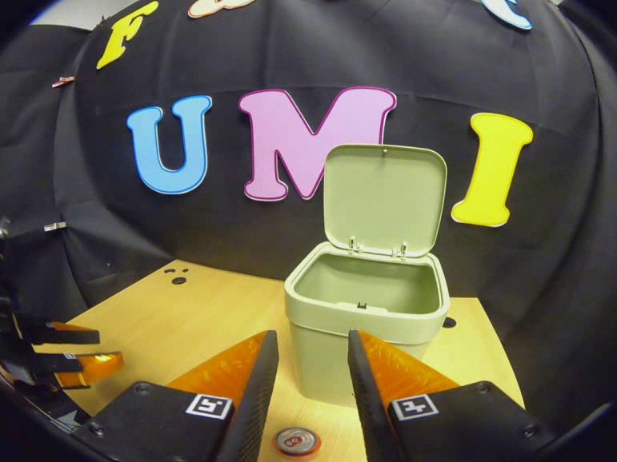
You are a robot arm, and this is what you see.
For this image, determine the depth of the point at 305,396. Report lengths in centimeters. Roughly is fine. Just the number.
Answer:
35
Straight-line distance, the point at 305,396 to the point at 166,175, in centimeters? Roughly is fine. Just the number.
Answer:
69
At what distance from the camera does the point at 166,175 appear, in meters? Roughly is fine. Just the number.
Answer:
0.64
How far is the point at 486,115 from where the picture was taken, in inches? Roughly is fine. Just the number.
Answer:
15
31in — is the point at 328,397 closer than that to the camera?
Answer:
yes
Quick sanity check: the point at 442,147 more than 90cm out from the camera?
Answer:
no
